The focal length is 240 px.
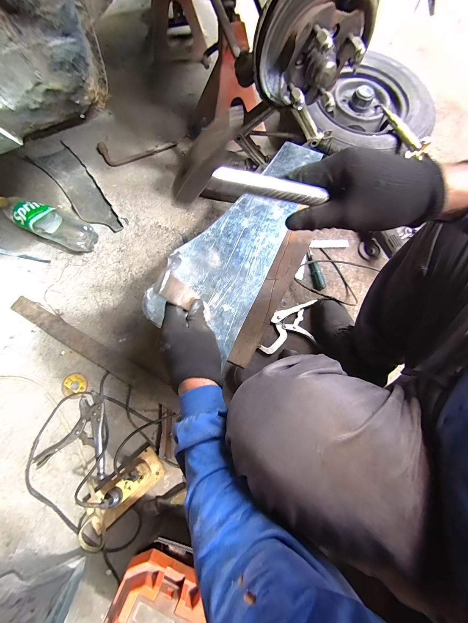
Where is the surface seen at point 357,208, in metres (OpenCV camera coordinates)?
(0.129, -0.107, 0.248)

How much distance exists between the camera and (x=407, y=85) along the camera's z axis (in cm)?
88.4

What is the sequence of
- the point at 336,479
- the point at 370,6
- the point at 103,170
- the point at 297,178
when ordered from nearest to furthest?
1. the point at 336,479
2. the point at 297,178
3. the point at 370,6
4. the point at 103,170

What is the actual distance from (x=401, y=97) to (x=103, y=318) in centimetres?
132.1

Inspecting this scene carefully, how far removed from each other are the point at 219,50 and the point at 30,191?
769mm

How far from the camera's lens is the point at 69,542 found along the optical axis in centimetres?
59.0

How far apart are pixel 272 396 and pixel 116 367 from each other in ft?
1.96

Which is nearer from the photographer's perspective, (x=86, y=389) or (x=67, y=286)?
(x=86, y=389)

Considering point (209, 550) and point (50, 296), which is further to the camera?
point (50, 296)

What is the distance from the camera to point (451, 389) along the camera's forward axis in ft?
0.97

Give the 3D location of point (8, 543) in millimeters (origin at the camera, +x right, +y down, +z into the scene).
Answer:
(-556, 573, 587)

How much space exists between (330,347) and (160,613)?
2.142 ft

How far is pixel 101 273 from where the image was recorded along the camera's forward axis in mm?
772

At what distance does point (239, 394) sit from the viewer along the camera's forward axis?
262mm

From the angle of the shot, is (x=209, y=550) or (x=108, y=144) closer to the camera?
(x=209, y=550)

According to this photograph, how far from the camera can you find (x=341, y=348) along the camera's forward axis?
2.267ft

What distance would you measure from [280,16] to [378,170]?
388mm

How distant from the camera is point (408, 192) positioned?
0.770 feet

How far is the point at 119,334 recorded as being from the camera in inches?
28.41

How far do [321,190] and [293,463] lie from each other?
0.28 metres

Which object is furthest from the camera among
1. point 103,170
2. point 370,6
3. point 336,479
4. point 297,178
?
point 103,170

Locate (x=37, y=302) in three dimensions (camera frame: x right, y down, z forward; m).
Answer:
(-0.609, -0.028, 0.737)

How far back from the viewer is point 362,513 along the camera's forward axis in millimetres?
206
